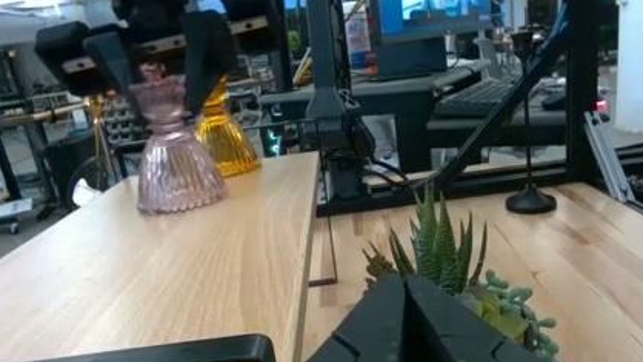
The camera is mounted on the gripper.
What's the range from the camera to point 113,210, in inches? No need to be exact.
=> 15 inches
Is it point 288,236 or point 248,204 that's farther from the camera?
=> point 248,204
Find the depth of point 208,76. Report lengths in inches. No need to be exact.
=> 14 inches
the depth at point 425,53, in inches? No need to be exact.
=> 45 inches
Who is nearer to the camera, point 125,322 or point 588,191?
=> point 125,322
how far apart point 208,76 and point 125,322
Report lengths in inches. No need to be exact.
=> 8 inches
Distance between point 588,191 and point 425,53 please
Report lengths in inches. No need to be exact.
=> 24 inches
